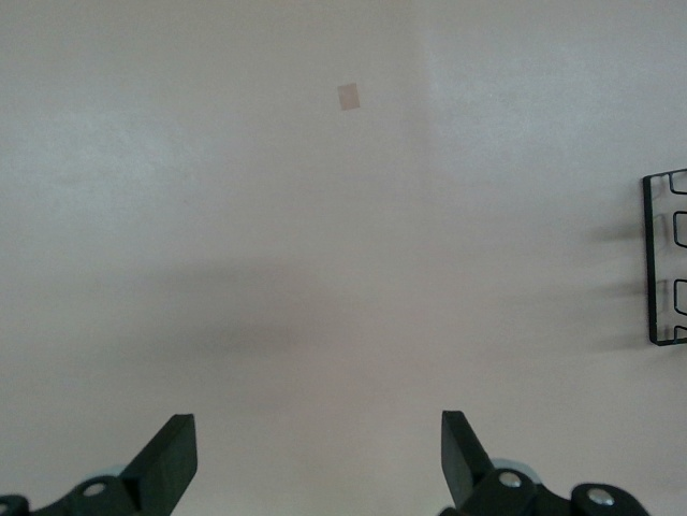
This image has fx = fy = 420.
Query: More than 27 cm between the camera and the spot at pixel [636, 274]? True or false?
Result: true
Query: What's the distance from my viewpoint to the spot at pixel [464, 449]?
Result: 12.1 cm
Query: Compute the depth of the spot at pixel [292, 95] in camera coordinates.
Result: 51.8 cm
